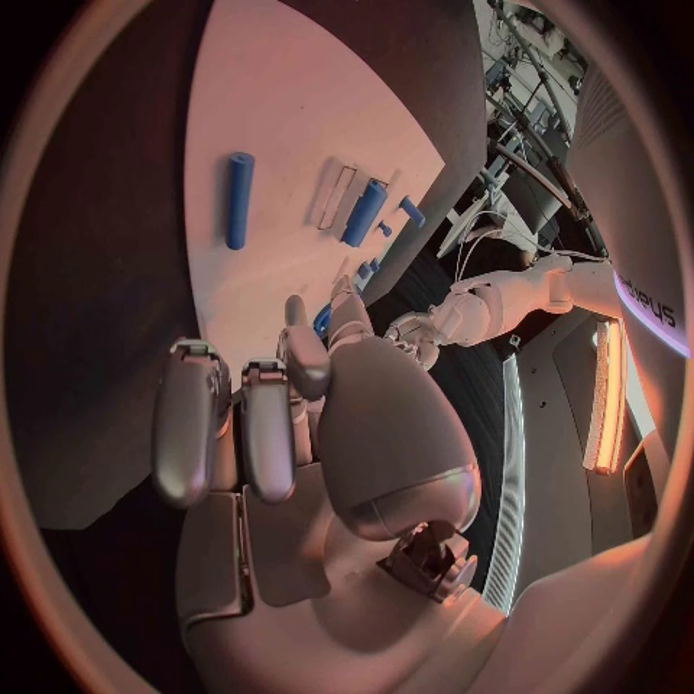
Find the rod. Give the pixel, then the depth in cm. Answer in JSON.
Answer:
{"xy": [239, 197], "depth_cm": 8.9}

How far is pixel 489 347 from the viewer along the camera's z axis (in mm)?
2347

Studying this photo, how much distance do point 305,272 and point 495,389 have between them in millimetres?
2663

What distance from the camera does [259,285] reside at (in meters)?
0.185

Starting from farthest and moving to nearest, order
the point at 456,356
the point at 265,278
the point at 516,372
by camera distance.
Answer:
the point at 516,372, the point at 456,356, the point at 265,278

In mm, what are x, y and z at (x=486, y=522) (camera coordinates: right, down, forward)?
(1142, 1112, 1043)

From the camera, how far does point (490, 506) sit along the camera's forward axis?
1136 mm

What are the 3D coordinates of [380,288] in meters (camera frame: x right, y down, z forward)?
(0.140, -0.167, 0.676)

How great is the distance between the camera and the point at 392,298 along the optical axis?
4.724 feet

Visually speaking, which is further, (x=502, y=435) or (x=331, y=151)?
(x=502, y=435)

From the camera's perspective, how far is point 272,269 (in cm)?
18.3

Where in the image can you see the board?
(289, 101)

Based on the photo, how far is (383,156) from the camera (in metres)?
0.166

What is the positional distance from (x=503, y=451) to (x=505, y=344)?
145.6 centimetres

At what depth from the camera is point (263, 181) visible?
107 millimetres

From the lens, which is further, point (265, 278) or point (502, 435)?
point (502, 435)

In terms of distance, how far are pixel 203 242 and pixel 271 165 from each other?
0.199 ft

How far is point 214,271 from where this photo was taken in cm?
12.9

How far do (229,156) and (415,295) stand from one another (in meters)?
1.748
